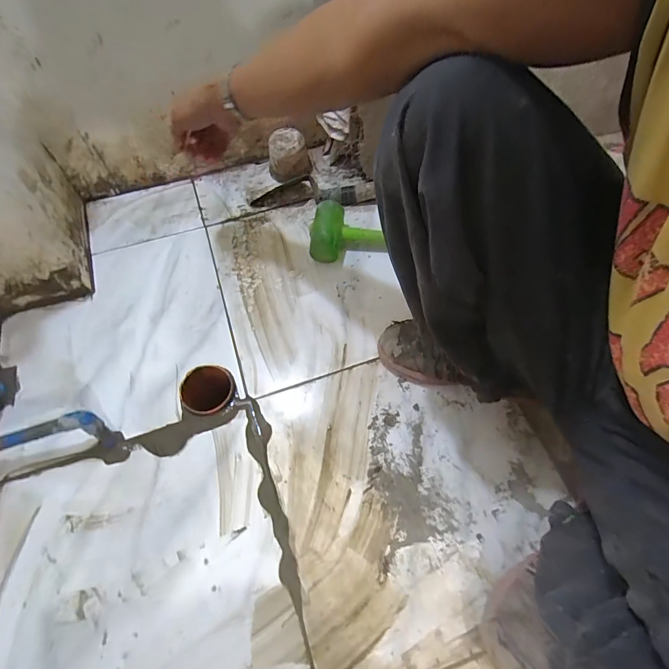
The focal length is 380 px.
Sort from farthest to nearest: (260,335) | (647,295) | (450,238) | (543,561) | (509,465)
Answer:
(260,335) > (509,465) > (543,561) > (450,238) > (647,295)

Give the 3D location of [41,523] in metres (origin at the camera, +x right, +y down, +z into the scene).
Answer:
(-0.410, 0.263, 0.526)

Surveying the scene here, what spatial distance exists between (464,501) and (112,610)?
485 mm

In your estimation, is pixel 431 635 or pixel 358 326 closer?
pixel 431 635

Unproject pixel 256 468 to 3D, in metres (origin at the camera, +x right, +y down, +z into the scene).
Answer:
(-0.116, 0.199, 0.560)

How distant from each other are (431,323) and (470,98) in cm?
21.5

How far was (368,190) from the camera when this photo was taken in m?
0.765

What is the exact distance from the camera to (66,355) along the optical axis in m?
0.639

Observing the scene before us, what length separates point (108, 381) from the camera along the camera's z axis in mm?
618

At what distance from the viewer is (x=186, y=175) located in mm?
812

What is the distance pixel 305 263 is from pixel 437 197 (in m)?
0.471

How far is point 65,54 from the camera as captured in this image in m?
0.637

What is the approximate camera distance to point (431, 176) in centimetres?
27.6

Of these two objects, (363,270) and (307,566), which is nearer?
(307,566)

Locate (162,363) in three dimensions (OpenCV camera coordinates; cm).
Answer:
(-29.0, 4.9, 63.7)

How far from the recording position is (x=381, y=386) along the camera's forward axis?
615 mm

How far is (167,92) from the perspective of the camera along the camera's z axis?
2.541ft

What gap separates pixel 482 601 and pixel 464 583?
0.027m

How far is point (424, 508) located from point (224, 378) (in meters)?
0.364

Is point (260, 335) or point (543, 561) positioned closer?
point (543, 561)

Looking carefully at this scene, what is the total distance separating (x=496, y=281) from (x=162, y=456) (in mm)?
525

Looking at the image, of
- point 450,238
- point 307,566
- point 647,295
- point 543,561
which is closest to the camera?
point 647,295

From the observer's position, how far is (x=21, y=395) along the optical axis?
2.007ft
